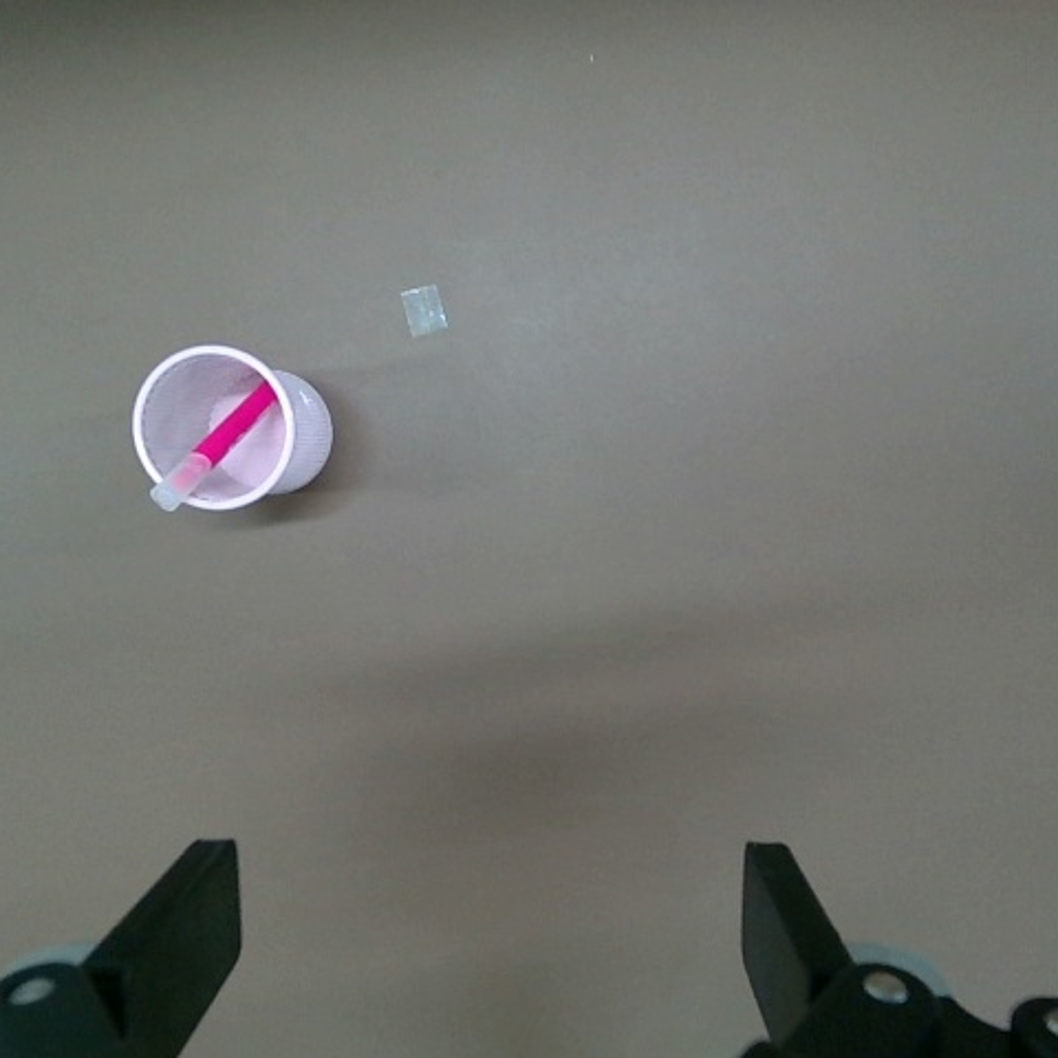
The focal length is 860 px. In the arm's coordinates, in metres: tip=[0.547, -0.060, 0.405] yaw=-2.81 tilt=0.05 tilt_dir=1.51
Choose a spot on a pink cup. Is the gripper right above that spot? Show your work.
Pink cup: at (307, 435)
Spot straight below the gripper: (544, 552)
Error right in the image ~ -0.137 m
Error up in the image ~ 0.081 m
Image right, in the arm's axes = (cos(yaw), sin(yaw)) = (cos(-2.81), sin(-2.81)) = (-0.946, -0.326)
Image up, in the arm's axes = (-sin(yaw), cos(yaw)) = (0.326, -0.946)
Move = error right * image right + error up * image up = -0.137 * (-0.946, -0.326) + 0.081 * (0.326, -0.946) = (0.156, -0.032) m
Goal = tip + move = (0.547, -0.060) + (0.156, -0.032) = (0.703, -0.092) m
Length of the move = sqrt(0.156**2 + (-0.032)**2) = 0.159 m
Lined up (within 0.02 m)? 0.159 >= 0.02, so no
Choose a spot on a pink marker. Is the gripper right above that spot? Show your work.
Pink marker: at (239, 426)
Spot straight below the gripper: (544, 552)
Error right in the image ~ -0.178 m
Error up in the image ~ 0.087 m
Image right, in the arm's axes = (cos(yaw), sin(yaw)) = (cos(-2.81), sin(-2.81)) = (-0.946, -0.326)
Image up, in the arm's axes = (-sin(yaw), cos(yaw)) = (0.326, -0.946)
Move = error right * image right + error up * image up = -0.178 * (-0.946, -0.326) + 0.087 * (0.326, -0.946) = (0.197, -0.024) m
Goal = tip + move = (0.547, -0.060) + (0.197, -0.024) = (0.744, -0.084) m
Length of the move = sqrt(0.197**2 + (-0.024)**2) = 0.198 m
Lined up (within 0.02 m)? 0.198 >= 0.02, so no
